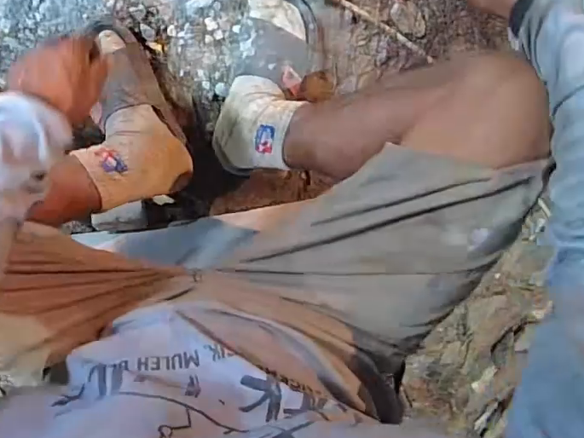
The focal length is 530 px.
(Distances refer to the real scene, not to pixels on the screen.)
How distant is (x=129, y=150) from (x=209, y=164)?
0.18 m

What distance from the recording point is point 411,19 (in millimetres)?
703

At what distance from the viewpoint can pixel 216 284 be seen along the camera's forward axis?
0.47 metres

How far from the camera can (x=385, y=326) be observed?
1.469 ft

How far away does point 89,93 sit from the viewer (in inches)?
17.04

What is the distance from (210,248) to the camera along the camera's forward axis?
69.8 centimetres

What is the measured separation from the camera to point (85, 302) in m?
0.47

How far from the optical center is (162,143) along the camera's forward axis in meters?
0.61

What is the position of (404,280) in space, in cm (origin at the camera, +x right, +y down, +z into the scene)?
(9.3, 5.2, 42.2)

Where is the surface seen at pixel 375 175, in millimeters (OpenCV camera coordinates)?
(73, -34, 454)

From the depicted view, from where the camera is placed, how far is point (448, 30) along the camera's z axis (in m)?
0.72

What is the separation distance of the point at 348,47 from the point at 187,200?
31.7cm

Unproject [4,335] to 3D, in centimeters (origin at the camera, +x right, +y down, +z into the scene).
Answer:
(-24.4, 11.7, 41.5)

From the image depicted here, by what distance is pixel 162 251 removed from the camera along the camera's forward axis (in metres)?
0.71
